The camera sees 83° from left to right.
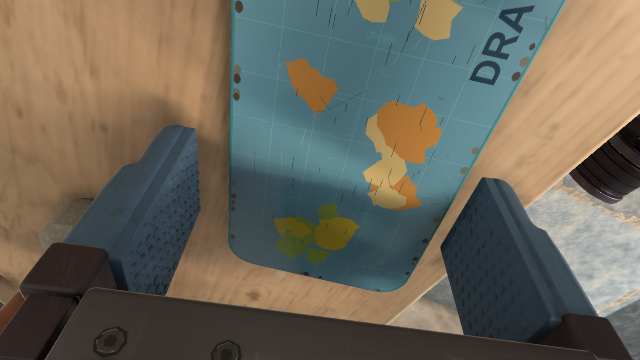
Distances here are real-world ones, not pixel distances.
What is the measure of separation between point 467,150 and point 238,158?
7.4 cm

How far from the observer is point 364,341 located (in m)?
0.064

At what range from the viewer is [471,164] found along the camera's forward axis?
0.371ft

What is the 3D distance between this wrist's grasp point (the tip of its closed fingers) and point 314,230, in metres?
0.019

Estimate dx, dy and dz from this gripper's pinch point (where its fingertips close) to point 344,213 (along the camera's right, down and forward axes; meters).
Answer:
(0.004, 0.007, 0.002)

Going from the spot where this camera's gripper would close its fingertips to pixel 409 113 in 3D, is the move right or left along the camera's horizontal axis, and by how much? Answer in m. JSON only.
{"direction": "right", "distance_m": 0.021}

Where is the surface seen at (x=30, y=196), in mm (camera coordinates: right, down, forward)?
(-148, 8, 187)

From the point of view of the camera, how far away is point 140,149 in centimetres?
15.7

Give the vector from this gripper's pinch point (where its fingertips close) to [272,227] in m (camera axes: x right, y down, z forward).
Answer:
(-0.023, 0.014, 0.012)

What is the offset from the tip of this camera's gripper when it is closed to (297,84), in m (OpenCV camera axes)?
(-0.011, -0.032, -0.027)

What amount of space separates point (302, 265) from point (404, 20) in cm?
10.5

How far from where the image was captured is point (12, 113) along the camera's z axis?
15.4 cm

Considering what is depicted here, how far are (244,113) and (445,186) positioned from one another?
0.225 feet

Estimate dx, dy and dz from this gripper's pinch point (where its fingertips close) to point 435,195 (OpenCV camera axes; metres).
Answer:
(0.034, 0.000, -0.009)

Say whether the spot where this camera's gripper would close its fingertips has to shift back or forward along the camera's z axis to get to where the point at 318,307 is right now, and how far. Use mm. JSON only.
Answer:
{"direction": "forward", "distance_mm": 83}

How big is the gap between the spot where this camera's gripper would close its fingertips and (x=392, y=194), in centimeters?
2.1

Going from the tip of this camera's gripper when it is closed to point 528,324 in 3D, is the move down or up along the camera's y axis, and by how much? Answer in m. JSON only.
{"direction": "down", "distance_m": 0.031}

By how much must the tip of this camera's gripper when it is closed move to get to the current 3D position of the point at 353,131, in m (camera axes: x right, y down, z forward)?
(0.006, -0.020, -0.020)

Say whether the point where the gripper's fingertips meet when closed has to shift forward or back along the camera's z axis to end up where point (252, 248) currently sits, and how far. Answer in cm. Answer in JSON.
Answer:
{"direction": "forward", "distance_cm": 2.2}

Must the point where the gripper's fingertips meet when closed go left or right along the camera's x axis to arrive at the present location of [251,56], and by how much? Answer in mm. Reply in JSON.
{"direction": "left", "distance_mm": 23}
